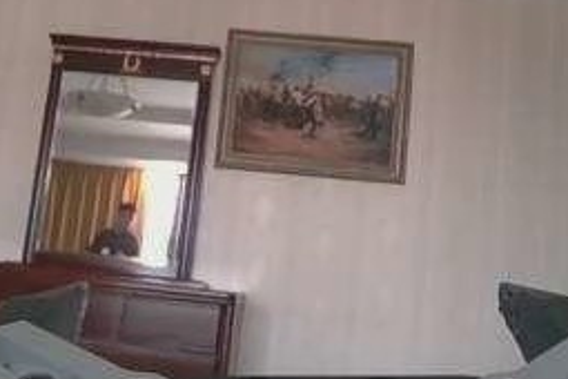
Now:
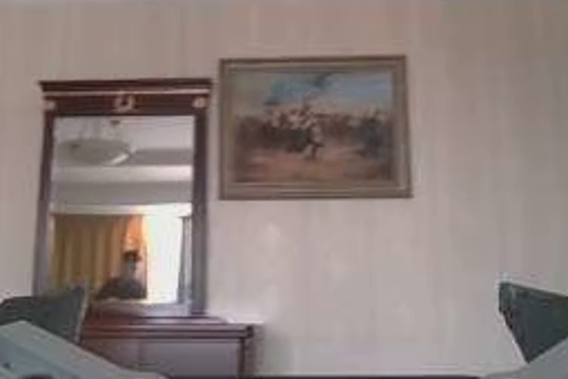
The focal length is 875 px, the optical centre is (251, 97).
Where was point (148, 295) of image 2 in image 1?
[139, 249]
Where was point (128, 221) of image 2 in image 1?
[127, 174]
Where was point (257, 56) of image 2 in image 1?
[266, 30]
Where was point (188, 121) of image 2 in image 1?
[192, 86]
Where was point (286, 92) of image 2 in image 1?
[292, 68]
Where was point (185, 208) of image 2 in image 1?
[184, 167]
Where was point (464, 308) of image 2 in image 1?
[443, 297]
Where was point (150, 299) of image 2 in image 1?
[141, 256]
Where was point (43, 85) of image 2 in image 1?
[54, 38]
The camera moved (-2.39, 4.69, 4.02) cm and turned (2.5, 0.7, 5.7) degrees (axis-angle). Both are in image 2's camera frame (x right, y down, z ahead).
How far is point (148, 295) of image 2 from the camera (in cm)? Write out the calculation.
Match in image 1: (139, 249)
Lens distortion: small
With the camera's turn undone = (139, 249) rotated by (-2.5, -0.7, -5.7) degrees = (145, 300)
Shift in y = 300 - 295 = 5 px, too small to triangulate
Depth by eye ~ 341.8 cm
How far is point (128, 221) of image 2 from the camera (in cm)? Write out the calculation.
Match in image 1: (127, 174)
Lens distortion: small
With the camera's turn undone = (127, 174) rotated by (-2.5, -0.7, -5.7) degrees = (126, 225)
Shift in y = 225 - 221 = 4 px, too small to triangulate
Depth by eye ~ 349.1 cm
